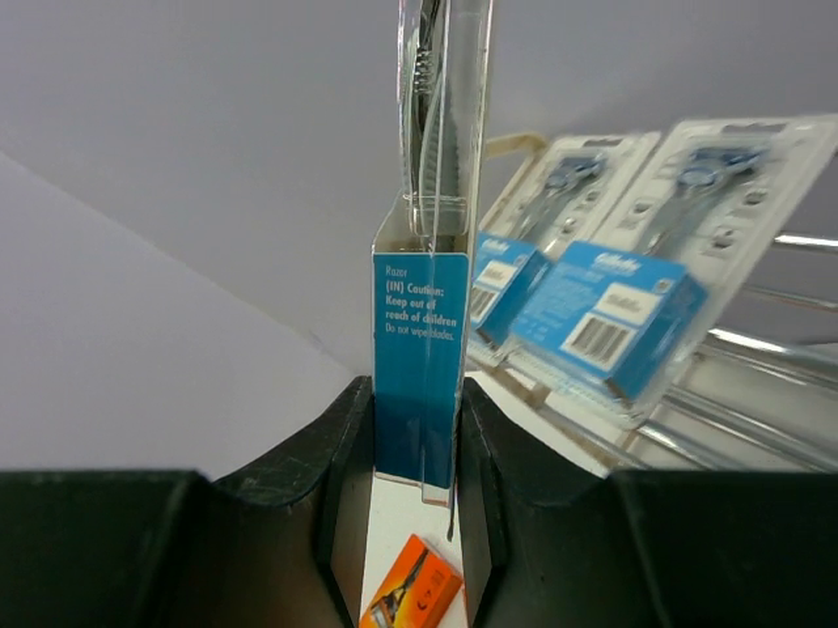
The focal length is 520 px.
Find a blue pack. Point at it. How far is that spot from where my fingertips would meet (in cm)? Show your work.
Where the fingertips would meet: pixel (406, 377), depth ≈ 14.9 cm
Blue pack: pixel (612, 310), depth ≈ 26.5 cm
Ahead = object depth - fingertip depth = 26.5 - 14.9 = 11.6 cm
Right of the fingertips ≈ 10.4 cm
Down from the fingertips ≈ -1.9 cm
Straight-line distance = sqrt(ahead^2 + right^2 + down^2) = sqrt(11.6^2 + 10.4^2 + (-1.9)^2) = 15.7 cm
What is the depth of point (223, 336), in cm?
90.2
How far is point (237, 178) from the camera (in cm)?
63.8
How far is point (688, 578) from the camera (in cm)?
2.9
